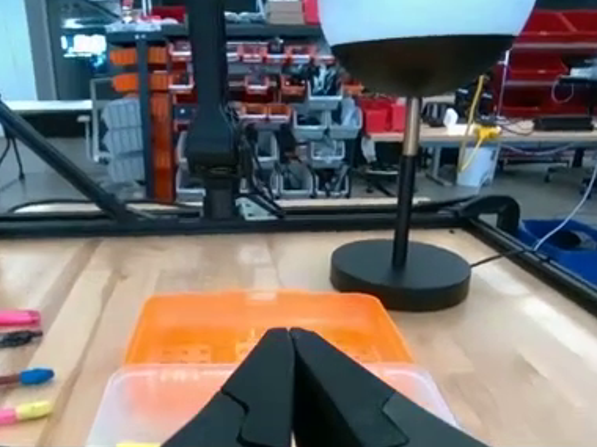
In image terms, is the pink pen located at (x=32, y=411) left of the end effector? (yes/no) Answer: Yes
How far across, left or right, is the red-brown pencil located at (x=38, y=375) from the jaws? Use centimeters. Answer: 16.8 centimeters to the left
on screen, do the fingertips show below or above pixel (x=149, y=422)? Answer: Above
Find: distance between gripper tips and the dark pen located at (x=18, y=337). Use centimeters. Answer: Roughly 41.0 centimeters
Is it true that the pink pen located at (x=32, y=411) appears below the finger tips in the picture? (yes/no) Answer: Yes
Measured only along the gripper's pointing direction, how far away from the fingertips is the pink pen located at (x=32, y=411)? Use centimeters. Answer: Roughly 20.3 centimeters
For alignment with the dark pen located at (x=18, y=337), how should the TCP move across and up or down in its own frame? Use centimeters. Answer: 21.0 centimeters to the left, then 17.1 centimeters down
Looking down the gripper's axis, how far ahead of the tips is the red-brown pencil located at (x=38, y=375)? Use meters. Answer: Roughly 0.246 meters
